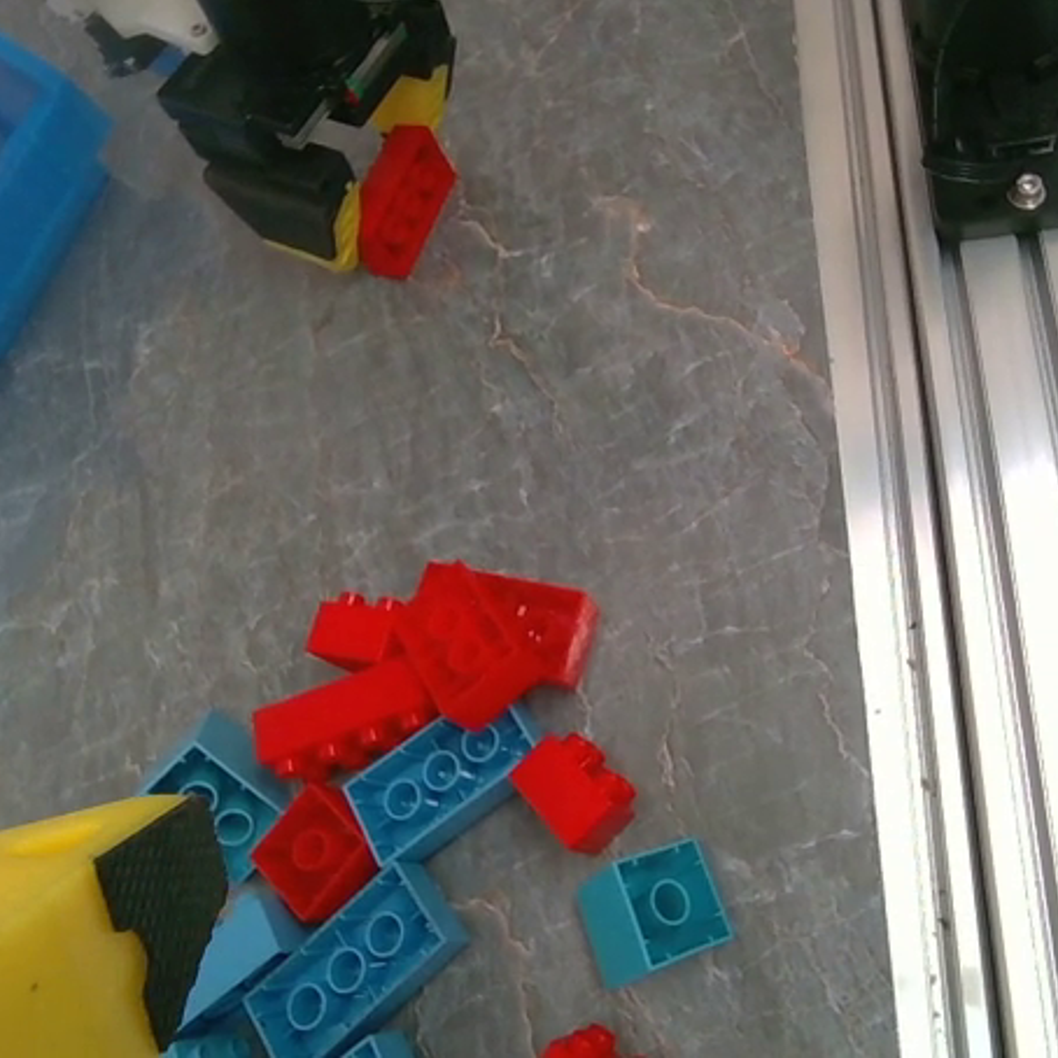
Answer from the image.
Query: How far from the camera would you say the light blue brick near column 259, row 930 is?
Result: about 28.7 cm
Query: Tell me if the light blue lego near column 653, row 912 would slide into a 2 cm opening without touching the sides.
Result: no
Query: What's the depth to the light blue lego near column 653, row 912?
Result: about 26.8 cm
